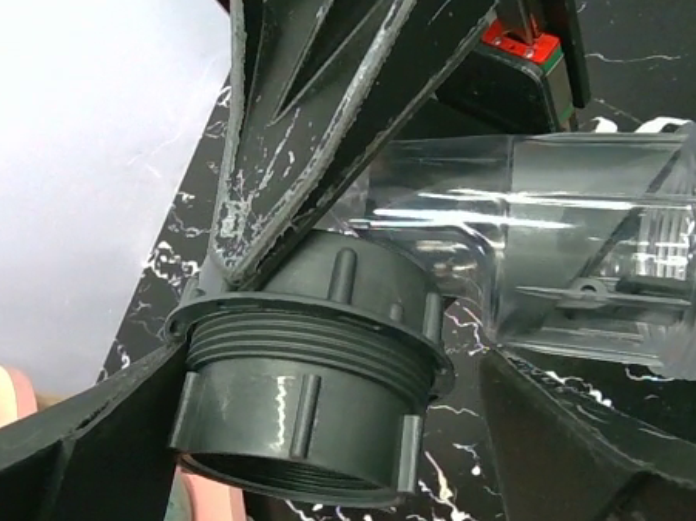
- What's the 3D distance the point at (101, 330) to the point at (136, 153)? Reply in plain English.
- Taking depth into account, the point at (101, 330) and the point at (136, 153) are 216 millimeters apart.
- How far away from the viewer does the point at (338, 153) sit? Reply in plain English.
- The point at (338, 153) appears at a camera distance of 116 millimeters.
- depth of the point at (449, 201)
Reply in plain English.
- The z-distance from the camera to the point at (449, 201) is 133 millimeters.
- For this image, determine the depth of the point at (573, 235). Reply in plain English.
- The point at (573, 235) has a depth from the camera of 124 millimeters.
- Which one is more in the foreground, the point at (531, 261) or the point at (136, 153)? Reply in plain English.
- From the camera's viewpoint, the closer of the point at (531, 261) and the point at (136, 153) is the point at (531, 261).
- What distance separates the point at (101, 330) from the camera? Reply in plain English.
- In camera coordinates, the point at (101, 330) has a depth of 715 millimeters.
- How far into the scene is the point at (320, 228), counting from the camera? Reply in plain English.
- The point at (320, 228) is at a depth of 132 millimeters.
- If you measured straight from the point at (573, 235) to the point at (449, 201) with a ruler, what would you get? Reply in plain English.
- The estimated distance from the point at (449, 201) to the point at (573, 235) is 27 millimeters.
